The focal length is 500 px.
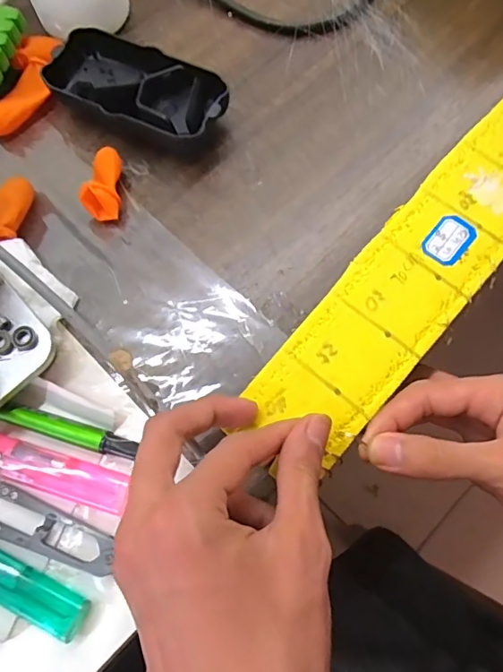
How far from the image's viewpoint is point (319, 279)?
0.919 ft

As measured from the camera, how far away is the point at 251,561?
0.168 meters

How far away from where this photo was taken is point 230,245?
11.42 inches

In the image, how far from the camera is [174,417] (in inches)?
8.35

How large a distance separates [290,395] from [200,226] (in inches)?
4.60

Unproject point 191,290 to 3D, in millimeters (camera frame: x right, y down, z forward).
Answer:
(-34, -26, 280)

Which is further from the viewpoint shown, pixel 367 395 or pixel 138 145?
pixel 138 145

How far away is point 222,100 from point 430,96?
0.135m

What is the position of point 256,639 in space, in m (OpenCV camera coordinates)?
(0.002, 0.095, 0.156)

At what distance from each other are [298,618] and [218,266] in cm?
18.3

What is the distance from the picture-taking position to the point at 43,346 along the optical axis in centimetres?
25.0

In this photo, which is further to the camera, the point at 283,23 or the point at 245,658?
the point at 283,23

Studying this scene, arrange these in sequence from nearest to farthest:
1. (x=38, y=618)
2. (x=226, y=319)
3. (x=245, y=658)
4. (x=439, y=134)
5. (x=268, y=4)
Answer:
(x=245, y=658)
(x=38, y=618)
(x=226, y=319)
(x=439, y=134)
(x=268, y=4)

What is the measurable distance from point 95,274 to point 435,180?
202 millimetres

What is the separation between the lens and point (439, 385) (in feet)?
0.795

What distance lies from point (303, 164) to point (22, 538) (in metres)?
0.256

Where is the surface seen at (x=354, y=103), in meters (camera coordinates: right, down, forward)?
(0.066, -0.149, 0.317)

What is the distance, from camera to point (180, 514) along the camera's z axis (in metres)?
0.164

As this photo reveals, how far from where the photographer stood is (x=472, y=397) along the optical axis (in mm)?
238

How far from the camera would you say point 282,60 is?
329 mm

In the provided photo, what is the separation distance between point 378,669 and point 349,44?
1.309 ft

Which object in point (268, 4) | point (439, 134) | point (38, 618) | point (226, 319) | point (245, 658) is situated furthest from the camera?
point (268, 4)

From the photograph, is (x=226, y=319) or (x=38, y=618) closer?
(x=38, y=618)
